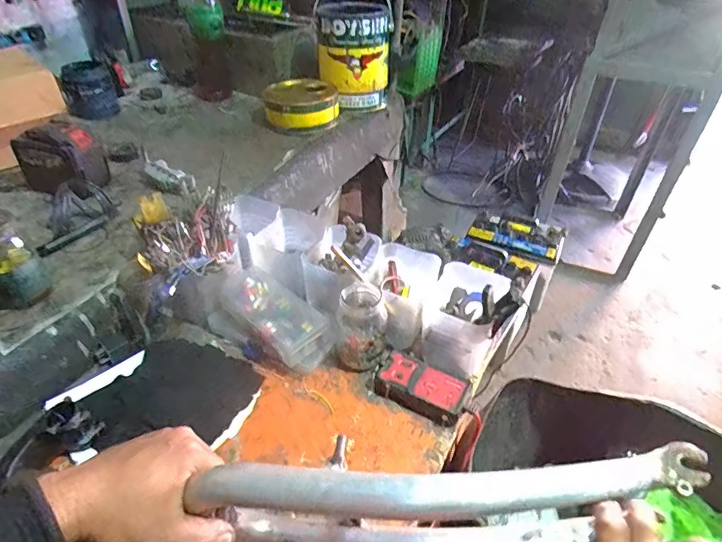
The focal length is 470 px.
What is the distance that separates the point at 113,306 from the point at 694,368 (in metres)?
1.359

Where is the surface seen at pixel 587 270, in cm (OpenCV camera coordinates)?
(75.6, -0.1, 155.4)

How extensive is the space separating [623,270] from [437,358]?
45.11 inches

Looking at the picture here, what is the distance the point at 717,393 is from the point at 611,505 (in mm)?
1033

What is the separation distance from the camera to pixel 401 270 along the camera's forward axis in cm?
65.3

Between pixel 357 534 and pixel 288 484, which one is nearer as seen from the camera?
pixel 288 484

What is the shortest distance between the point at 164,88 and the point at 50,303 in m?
0.752

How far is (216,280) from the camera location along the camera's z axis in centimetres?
62.4

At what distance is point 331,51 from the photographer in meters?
1.005

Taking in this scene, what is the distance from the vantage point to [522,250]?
1.263m

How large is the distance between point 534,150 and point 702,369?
0.883 metres

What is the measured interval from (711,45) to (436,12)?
891mm

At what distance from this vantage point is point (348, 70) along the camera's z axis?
1.022 meters

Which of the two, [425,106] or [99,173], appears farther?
[425,106]

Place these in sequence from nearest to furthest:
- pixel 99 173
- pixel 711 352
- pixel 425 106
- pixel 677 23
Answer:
pixel 99 173, pixel 677 23, pixel 711 352, pixel 425 106

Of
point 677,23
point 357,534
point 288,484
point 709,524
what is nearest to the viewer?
point 288,484

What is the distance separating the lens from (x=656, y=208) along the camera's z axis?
1322 mm

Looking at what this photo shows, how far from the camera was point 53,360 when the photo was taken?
0.545 metres

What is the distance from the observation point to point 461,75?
2235 mm

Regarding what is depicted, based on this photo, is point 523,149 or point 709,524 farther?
point 523,149

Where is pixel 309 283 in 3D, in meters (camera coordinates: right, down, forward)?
(-0.074, 0.017, 0.663)

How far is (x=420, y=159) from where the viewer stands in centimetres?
199.4

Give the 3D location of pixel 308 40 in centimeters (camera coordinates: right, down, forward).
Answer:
(-13.1, -57.2, 115.4)
